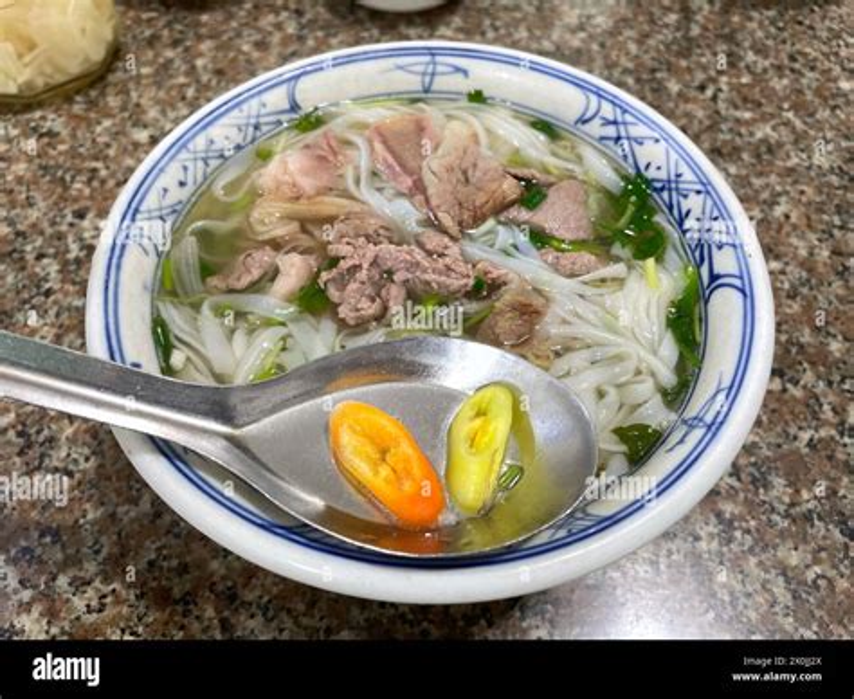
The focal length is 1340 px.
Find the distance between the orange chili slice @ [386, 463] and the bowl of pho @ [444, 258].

About 3.2 inches.

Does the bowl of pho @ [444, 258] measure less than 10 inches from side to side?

Yes.

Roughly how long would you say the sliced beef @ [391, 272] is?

About 1.7 inches.

